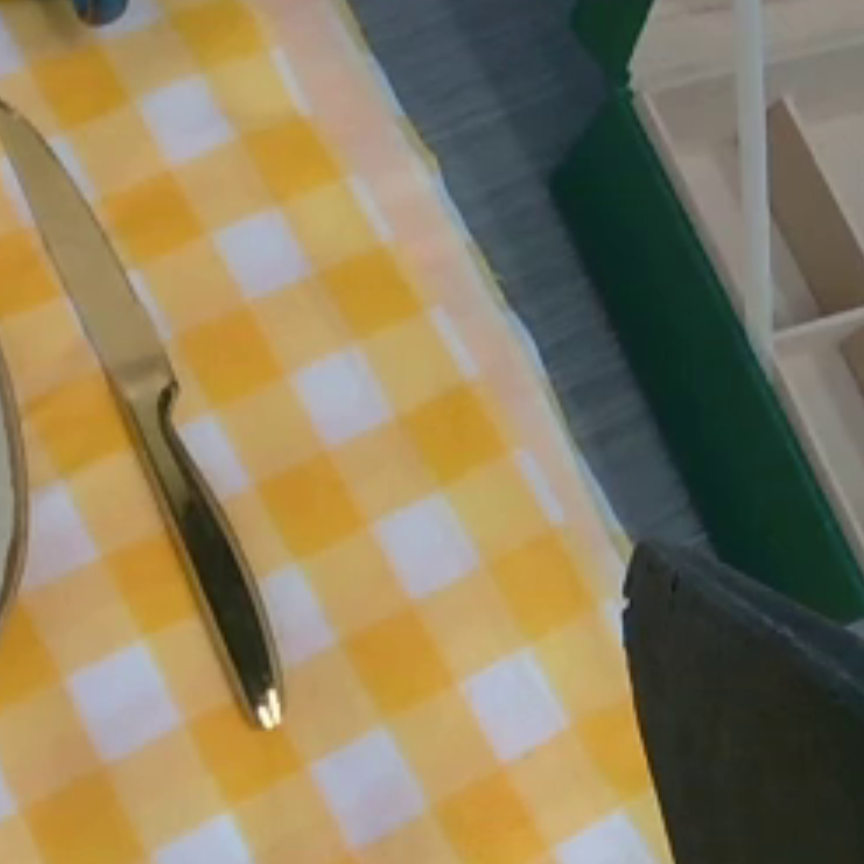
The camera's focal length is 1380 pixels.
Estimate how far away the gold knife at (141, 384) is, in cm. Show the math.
Real size ≈ 19.8 cm
Edge pixels: (31, 123), (282, 715)
Size in pixels = √((282 - 31)² + (715 - 123)²) = 643 px
Depth = focal length · real size / size in pixels = 1380 · 19.8 / 643 = 42.5 cm
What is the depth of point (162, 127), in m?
0.44
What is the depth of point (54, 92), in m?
0.44
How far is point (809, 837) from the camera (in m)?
0.10
